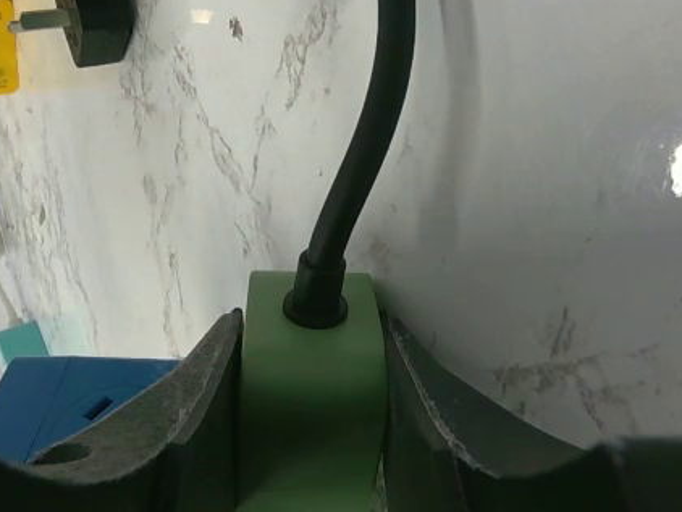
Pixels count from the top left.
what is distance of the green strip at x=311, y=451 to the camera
12.3 cm, roughly.
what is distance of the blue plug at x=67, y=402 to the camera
15.2 cm, roughly.
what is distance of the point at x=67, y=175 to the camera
33.9 cm, roughly.
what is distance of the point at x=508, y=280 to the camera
12.3 cm, roughly.
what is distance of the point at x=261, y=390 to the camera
11.8 cm, roughly.
